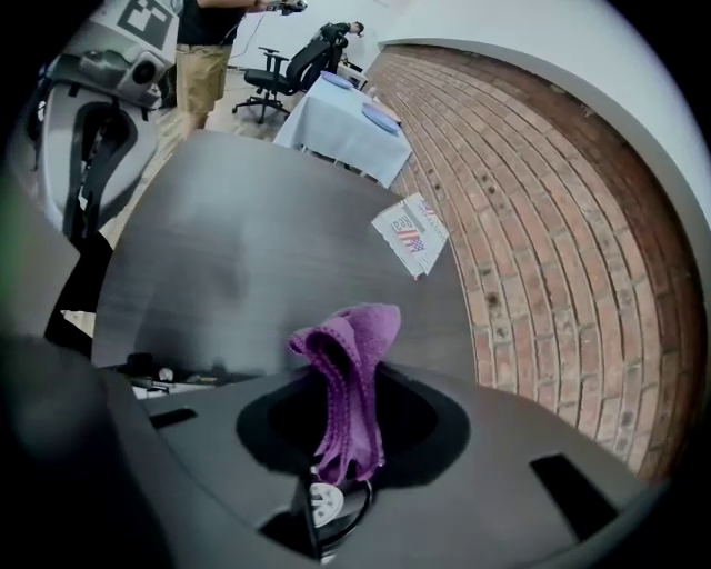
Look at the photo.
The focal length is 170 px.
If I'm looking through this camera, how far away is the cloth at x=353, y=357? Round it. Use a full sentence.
The z-distance from the camera to the cloth at x=353, y=357 is 8 centimeters.
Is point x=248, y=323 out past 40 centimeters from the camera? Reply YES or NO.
NO
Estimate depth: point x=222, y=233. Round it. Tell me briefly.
The z-distance from the camera to point x=222, y=233 is 20 centimeters.
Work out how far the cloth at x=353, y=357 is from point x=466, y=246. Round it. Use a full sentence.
The segment joining the cloth at x=353, y=357 and point x=466, y=246 has a length of 60 centimeters.
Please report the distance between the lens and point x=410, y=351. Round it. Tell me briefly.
The camera sees point x=410, y=351 at a depth of 31 centimeters.
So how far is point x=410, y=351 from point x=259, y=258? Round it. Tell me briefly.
Going straight from point x=410, y=351 to point x=259, y=258 covers 31 centimeters.
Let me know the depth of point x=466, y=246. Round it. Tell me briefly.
By my estimate, point x=466, y=246 is 51 centimeters from the camera.
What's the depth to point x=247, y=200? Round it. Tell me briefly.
The camera sees point x=247, y=200 at a depth of 23 centimeters.
